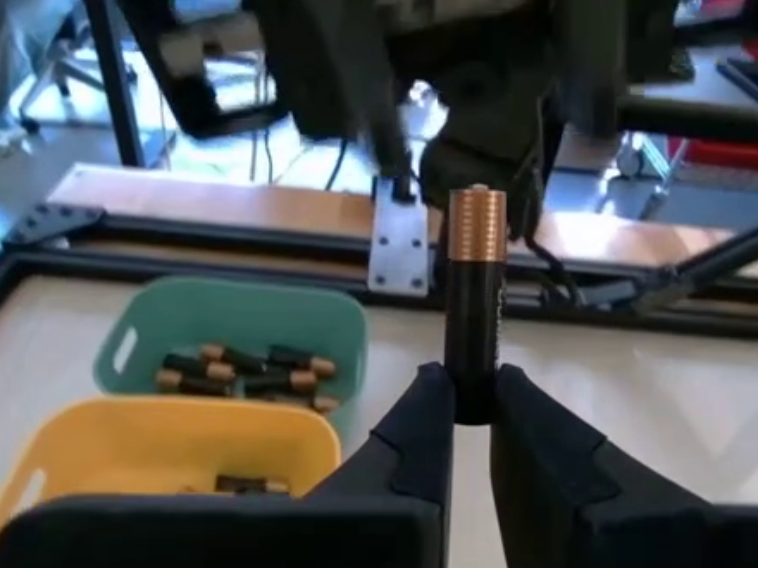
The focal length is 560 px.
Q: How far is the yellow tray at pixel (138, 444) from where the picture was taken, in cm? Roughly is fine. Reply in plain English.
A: The yellow tray at pixel (138, 444) lies at roughly 32 cm from the camera.
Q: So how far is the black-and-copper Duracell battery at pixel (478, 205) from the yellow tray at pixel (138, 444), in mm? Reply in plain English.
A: The black-and-copper Duracell battery at pixel (478, 205) and the yellow tray at pixel (138, 444) are 297 mm apart.
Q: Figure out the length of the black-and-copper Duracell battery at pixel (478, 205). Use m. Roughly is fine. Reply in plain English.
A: Measured end to end, the black-and-copper Duracell battery at pixel (478, 205) is approximately 0.04 m.
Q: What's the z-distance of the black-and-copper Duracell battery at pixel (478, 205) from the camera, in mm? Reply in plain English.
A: The estimated depth of the black-and-copper Duracell battery at pixel (478, 205) from the camera is 95 mm.
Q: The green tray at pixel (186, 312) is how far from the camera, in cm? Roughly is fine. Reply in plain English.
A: The depth of the green tray at pixel (186, 312) is 39 cm.
